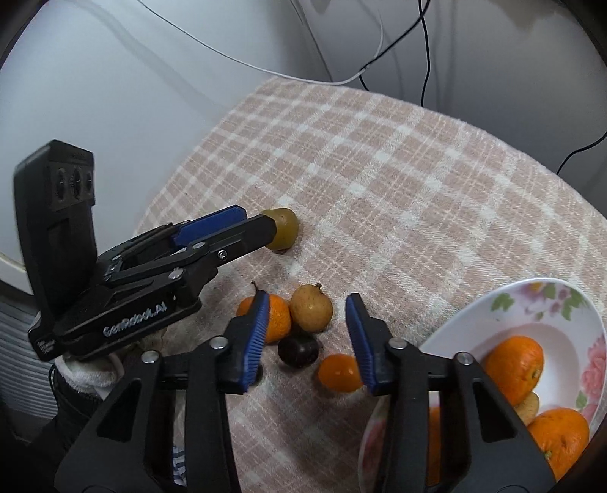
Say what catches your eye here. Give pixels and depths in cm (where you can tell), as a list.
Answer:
- small kumquat [338,372]: 11.6 cm
- stemmed mandarin [275,317]: 13.7 cm
- dark plum [298,351]: 12.9 cm
- flowered plate [531,300]
- tan loquat-like fruit [312,308]: 13.4 cm

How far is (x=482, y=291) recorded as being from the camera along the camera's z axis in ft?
0.38

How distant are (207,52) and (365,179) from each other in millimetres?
298

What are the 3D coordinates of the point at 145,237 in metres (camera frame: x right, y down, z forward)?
(-0.125, -0.002, 0.153)

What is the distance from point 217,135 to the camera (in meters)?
0.29

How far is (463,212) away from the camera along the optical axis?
139 mm

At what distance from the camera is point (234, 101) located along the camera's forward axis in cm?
31.7

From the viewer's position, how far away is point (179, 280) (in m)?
0.09

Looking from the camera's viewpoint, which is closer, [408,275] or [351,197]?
[408,275]

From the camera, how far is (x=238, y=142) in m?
0.27

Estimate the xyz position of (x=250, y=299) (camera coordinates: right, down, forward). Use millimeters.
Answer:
(-35, 39, 145)

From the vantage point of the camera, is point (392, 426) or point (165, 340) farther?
point (165, 340)

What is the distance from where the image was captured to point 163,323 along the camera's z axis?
8.0cm

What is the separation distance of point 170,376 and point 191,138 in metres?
0.34

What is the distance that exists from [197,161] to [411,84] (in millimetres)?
362

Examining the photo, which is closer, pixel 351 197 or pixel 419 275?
pixel 419 275

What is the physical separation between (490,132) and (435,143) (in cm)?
22.3

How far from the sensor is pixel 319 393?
0.13 m
